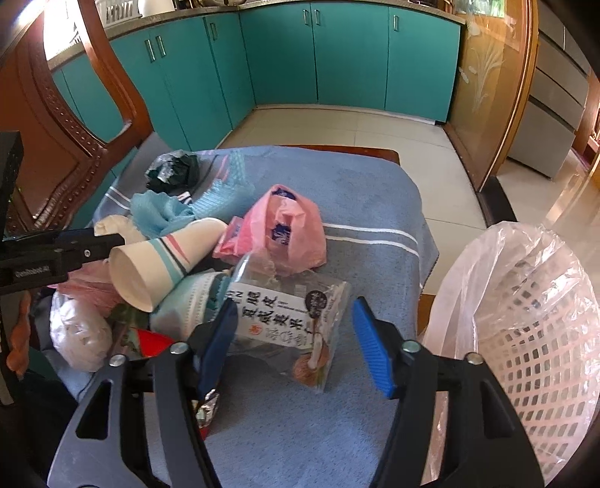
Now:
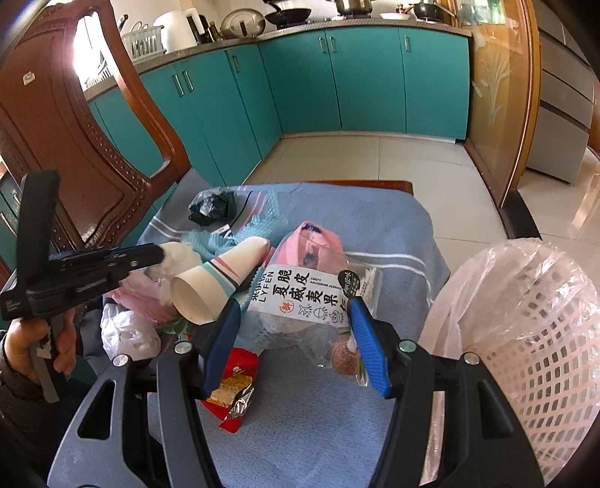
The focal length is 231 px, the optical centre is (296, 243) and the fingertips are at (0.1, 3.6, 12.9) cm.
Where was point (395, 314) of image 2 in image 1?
[388, 300]
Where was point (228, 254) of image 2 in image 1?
[181, 233]
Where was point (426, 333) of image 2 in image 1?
[433, 327]
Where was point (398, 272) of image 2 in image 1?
[388, 250]
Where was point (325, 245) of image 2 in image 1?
[300, 214]
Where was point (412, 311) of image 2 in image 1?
[406, 296]
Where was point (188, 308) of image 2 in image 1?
[130, 291]
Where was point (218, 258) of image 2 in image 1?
[170, 235]
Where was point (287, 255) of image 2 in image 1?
[251, 227]
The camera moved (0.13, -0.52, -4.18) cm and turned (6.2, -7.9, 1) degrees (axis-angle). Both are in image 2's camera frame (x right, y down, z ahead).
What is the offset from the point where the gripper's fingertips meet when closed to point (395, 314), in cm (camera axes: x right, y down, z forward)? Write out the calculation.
Same point in image 1: (388, 300)
Lens distortion: too large to triangulate
Estimated depth ≈ 18.5 cm
Right of the camera ≈ 8.8 cm
Down from the camera ≈ 6.3 cm
Offset = (right, down, depth) - fingertips = (8.8, 6.3, 18.5) - (0.1, 3.6, 12.9) = (8.7, 2.7, 5.6) cm
Between the fingers? no
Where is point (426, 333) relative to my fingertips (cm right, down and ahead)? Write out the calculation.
Same point in image 1: (433, 327)
Lens distortion: large, but it mostly cancels out here
With the camera's turn undone = (433, 327) rotated by (-6.2, 7.9, -1) degrees = (491, 364)
Parallax in x = 491 - 426 = 65 px
Pixels from centre = 491 - 296 = 195 px
Depth = (focal length × move right - pixels from centre × move ahead) / parallax = (231 × 0.13 - 195 × (-4.18)) / 65 = (30.03 - (-815.1)) / 65 = 845.13 / 65 = 13.0 cm
Right of the camera ≈ 8.7 cm
Down from the camera ≈ 6.1 cm
Offset = (right, down, depth) - fingertips = (8.7, 6.1, 13.0) - (0.1, 3.6, 12.9) = (8.6, 2.5, 0.1) cm
Between the fingers? no
